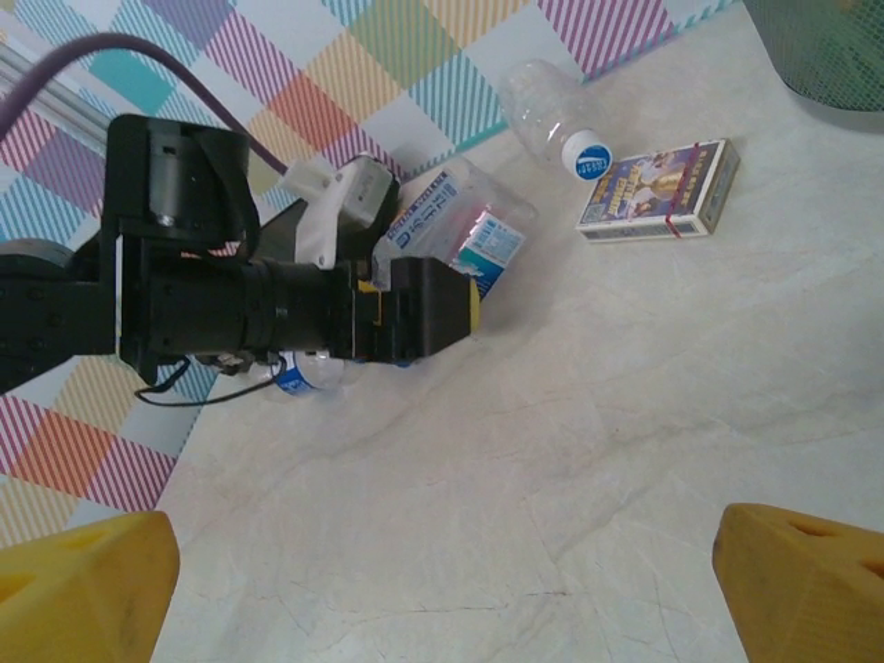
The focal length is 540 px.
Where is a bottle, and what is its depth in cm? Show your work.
Position in the image: (550, 113)
Edges: (524, 146), (589, 97)
Apparent size = sqrt((589 - 524)^2 + (146 - 97)^2) = 81 px
Physical size ≈ 5.8 cm
Distance = focal length * physical size / apparent size = 540 * 5.8 / 81 = 38.7 cm
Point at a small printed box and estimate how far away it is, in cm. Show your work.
Position in the image: (665, 194)
Edges: (590, 201), (730, 185)
Apparent size = sqrt((730 - 590)^2 + (201 - 185)^2) = 141 px
Physical size ≈ 8.7 cm
Distance = focal length * physical size / apparent size = 540 * 8.7 / 141 = 33.3 cm
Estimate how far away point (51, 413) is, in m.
0.692
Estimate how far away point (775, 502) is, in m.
0.227
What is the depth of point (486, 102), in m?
0.583
